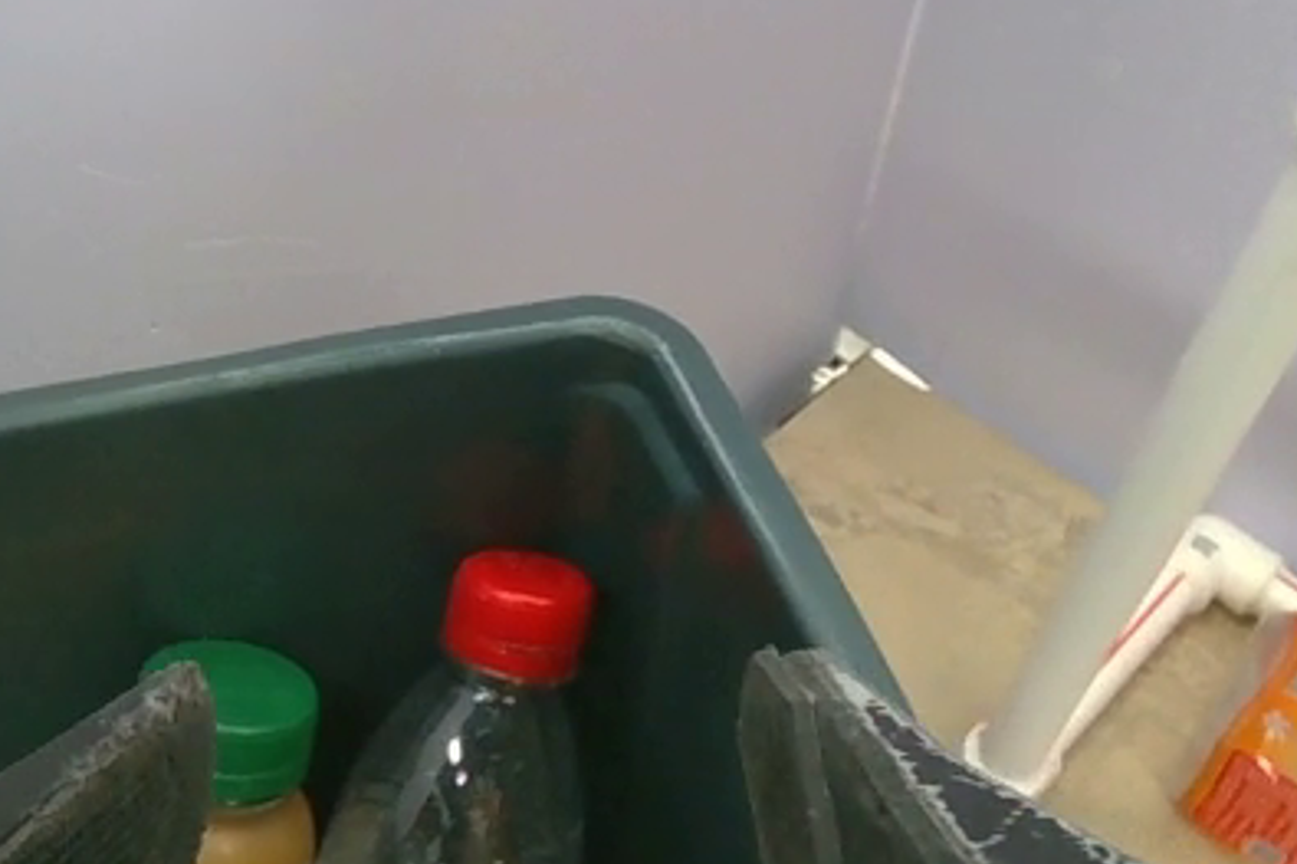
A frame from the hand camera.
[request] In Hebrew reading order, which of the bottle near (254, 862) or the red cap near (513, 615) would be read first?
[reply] The red cap.
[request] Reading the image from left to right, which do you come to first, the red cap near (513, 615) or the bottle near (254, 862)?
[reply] The bottle.
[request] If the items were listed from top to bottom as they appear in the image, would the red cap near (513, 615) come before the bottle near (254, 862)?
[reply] Yes.
